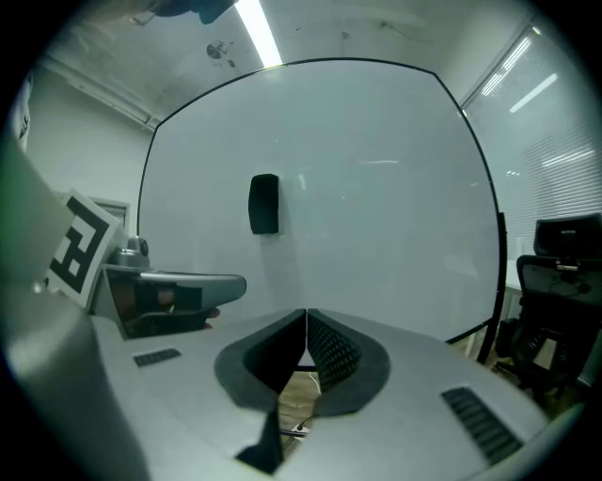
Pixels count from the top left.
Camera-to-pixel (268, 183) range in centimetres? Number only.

23.9

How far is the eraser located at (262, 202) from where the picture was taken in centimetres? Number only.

24.2

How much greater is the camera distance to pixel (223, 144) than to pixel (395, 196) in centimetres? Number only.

5.4

